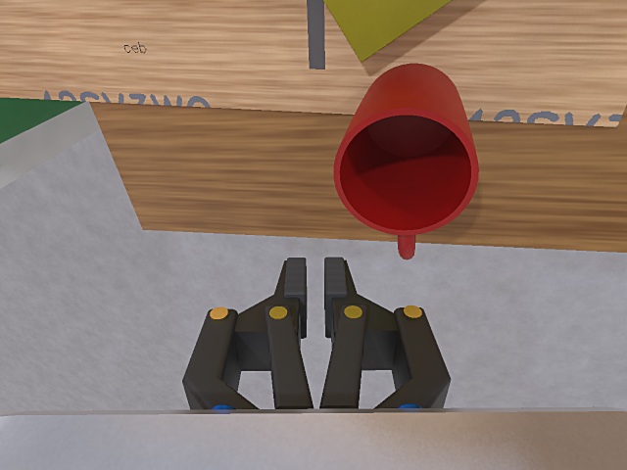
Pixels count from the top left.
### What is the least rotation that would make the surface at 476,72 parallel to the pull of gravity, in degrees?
90

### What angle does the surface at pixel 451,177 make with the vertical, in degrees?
1

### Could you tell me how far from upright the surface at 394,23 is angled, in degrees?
90

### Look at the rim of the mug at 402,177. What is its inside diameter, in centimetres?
6

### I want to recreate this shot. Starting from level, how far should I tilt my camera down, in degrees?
52

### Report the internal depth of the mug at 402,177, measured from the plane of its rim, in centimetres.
9

